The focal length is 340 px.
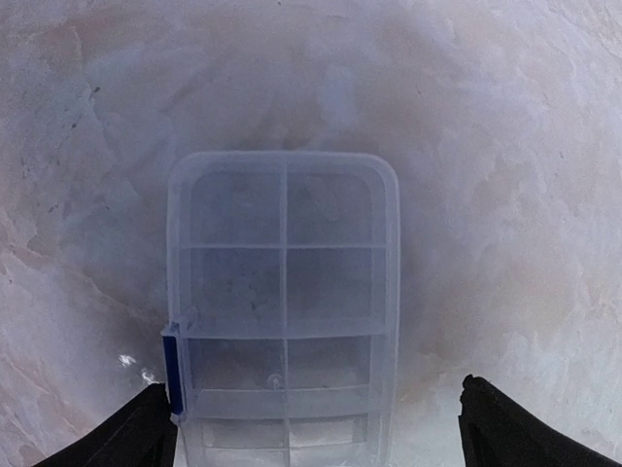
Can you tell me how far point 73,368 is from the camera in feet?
0.331

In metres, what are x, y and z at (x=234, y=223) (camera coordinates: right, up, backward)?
(-0.025, 0.004, -0.111)

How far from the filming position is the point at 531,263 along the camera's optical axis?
0.125 meters

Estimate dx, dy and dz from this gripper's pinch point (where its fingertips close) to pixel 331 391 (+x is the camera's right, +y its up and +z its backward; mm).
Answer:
(6, -5, -19)

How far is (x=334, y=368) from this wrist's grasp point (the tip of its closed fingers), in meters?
0.021

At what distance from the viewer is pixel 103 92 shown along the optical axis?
106mm

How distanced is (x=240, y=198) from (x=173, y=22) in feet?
0.254

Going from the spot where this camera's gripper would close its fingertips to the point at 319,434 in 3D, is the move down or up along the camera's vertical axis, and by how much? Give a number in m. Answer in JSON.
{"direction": "down", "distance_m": 0.023}

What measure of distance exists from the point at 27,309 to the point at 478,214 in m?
0.180

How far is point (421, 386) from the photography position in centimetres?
11.7

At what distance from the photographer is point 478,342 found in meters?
0.121

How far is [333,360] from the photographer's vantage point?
0.113 meters

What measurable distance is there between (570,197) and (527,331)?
66mm

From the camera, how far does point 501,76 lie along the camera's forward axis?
0.127 m

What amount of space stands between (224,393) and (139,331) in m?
0.037

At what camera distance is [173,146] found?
0.357ft

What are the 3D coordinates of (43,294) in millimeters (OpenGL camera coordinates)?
(-101, -23, -100)

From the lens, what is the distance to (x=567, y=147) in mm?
131

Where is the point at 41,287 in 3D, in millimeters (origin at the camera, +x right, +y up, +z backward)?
(-102, -20, -100)

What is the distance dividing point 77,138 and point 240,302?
0.283ft

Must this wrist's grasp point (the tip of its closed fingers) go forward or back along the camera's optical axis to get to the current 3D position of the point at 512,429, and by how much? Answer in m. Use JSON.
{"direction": "back", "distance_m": 0.032}

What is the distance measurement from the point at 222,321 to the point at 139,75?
0.094 m
